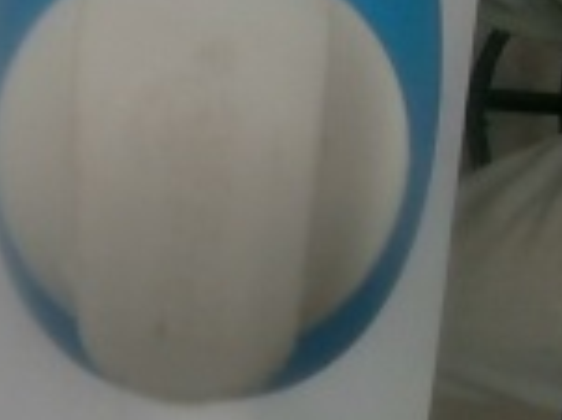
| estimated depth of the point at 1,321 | 34.2 centimeters |
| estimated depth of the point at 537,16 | 52.4 centimeters |
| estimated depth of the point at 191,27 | 5.7 centimeters |
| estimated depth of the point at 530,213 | 51.2 centimeters |
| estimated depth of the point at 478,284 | 49.7 centimeters |
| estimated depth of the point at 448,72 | 34.7 centimeters |
